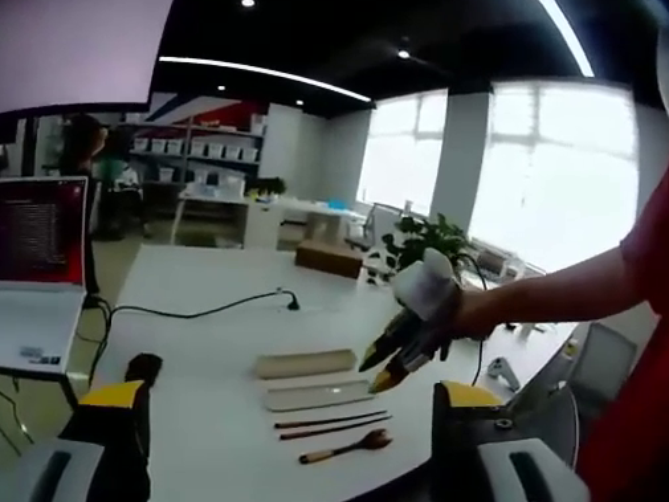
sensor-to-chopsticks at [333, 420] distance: 0.45 m
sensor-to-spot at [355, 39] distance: 2.79 m
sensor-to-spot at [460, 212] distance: 2.93 m
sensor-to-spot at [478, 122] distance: 2.63 m
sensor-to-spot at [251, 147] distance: 5.55 m
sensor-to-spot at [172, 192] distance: 4.98 m
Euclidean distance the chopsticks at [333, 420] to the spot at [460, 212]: 2.96 m
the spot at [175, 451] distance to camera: 0.29 m
